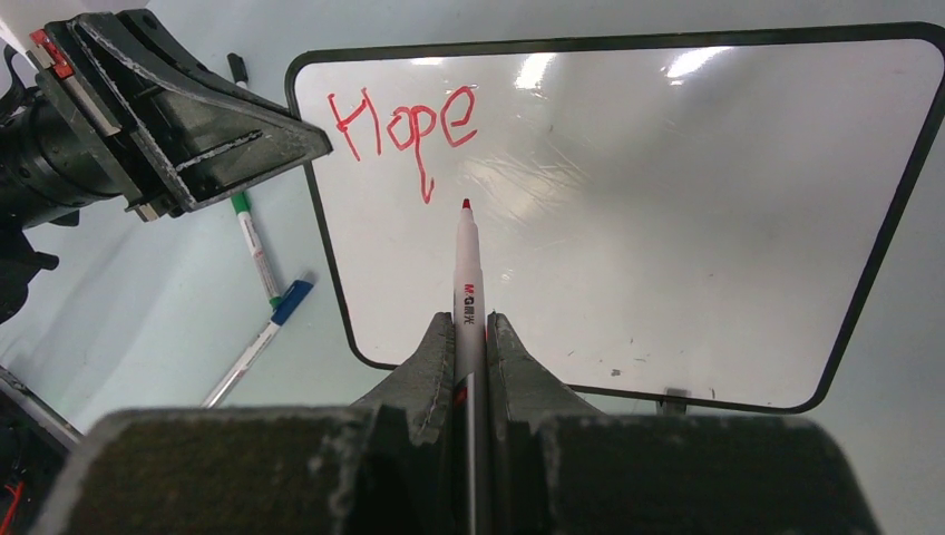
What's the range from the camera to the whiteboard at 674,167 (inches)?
Roughly 9 in.
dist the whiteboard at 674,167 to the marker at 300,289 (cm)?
Roughly 30 cm in a straight line.
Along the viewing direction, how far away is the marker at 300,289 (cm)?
Close to 40 cm.
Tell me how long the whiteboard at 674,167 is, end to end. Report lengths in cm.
Estimated 30 cm.
